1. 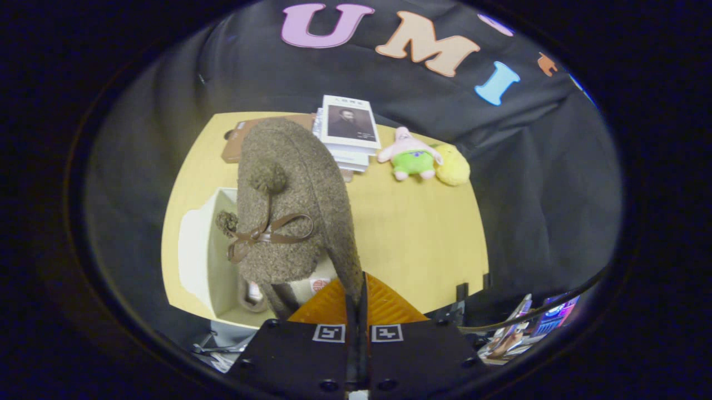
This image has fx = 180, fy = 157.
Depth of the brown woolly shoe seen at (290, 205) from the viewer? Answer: 0.103 metres
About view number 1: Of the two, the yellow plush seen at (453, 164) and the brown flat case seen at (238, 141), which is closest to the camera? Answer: the brown flat case
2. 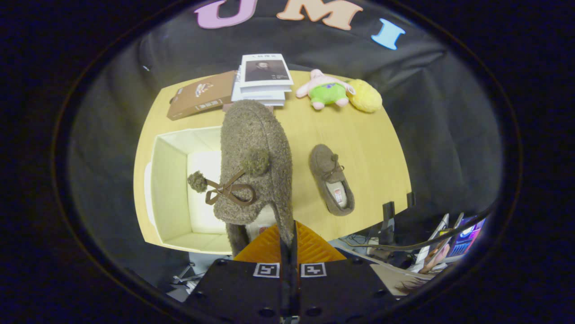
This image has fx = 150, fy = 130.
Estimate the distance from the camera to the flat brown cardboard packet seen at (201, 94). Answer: 0.376 metres
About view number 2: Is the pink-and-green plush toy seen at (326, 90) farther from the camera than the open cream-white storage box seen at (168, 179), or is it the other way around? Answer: the pink-and-green plush toy
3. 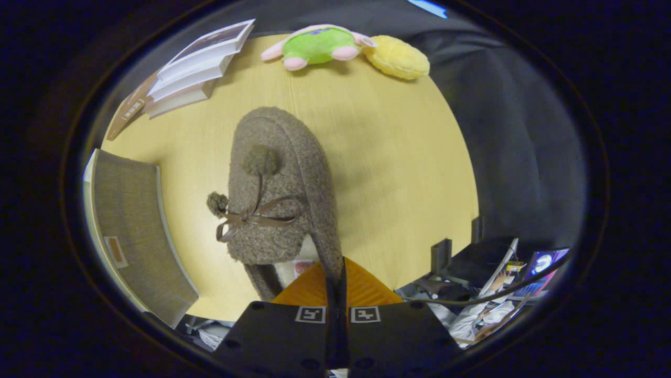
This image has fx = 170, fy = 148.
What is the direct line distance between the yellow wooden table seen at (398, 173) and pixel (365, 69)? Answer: 0.297 metres
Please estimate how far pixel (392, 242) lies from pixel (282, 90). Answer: 0.363 metres
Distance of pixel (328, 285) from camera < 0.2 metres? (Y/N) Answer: Y
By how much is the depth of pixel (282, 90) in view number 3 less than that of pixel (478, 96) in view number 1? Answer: 0.331 metres
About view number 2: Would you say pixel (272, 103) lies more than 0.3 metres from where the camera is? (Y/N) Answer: Y
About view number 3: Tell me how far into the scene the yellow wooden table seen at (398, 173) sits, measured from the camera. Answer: 0.287 metres
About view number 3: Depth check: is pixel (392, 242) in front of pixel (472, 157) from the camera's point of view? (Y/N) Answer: Y
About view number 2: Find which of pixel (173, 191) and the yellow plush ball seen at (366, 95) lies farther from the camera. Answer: the yellow plush ball seen at (366, 95)
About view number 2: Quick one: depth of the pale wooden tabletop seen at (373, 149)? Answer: 0.514 metres
